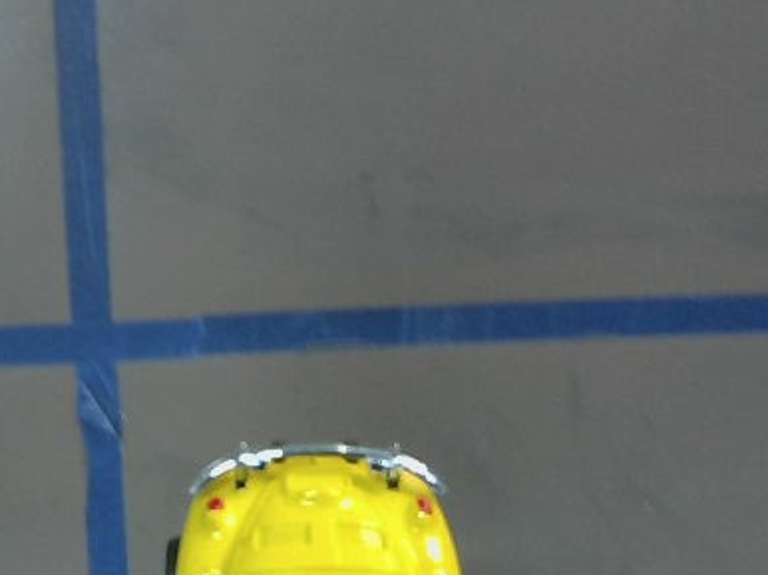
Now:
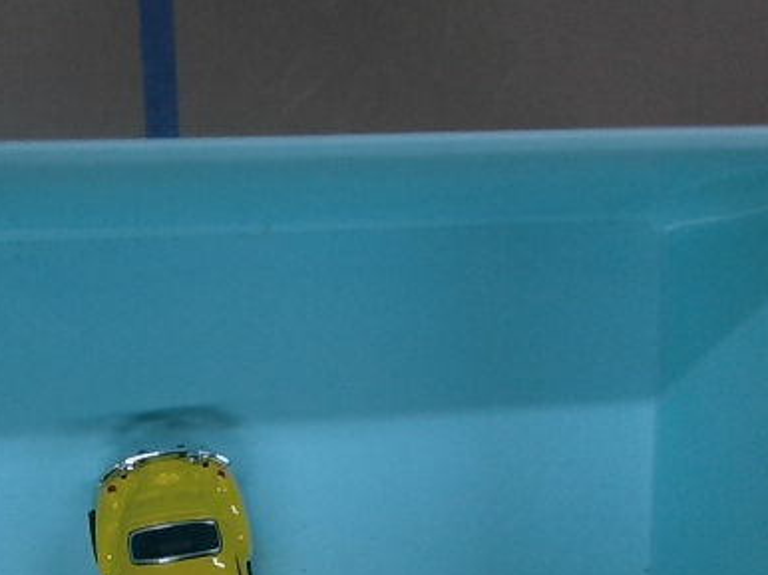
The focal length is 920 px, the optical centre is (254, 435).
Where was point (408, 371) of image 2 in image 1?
out of view
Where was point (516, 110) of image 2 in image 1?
out of view
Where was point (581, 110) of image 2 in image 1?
out of view
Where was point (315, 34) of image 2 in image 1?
out of view
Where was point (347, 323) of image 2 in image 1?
out of view
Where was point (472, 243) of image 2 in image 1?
out of view
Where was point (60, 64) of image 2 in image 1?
out of view
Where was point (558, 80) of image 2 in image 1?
out of view
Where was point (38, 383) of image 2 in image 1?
out of view
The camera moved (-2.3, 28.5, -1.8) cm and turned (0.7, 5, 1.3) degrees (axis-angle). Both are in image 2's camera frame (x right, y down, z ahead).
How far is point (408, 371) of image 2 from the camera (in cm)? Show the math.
In image 1: out of view, so can't triangulate
Estimated depth ≈ 28.5 cm
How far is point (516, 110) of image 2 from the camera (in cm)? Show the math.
In image 1: out of view, so can't triangulate
Estimated depth ≈ 28.2 cm
